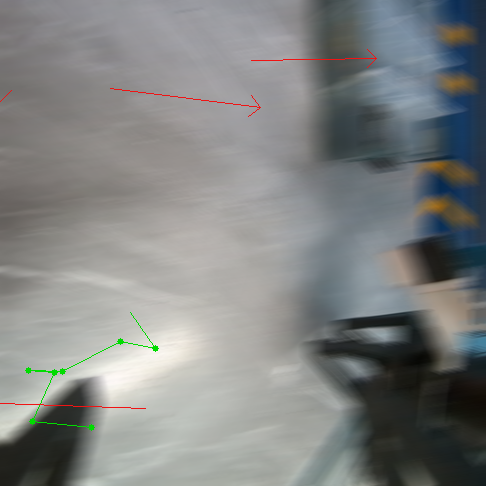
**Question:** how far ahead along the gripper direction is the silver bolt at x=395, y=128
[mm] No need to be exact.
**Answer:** 322

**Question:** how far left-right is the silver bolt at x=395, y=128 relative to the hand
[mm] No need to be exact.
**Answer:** 223 to the right

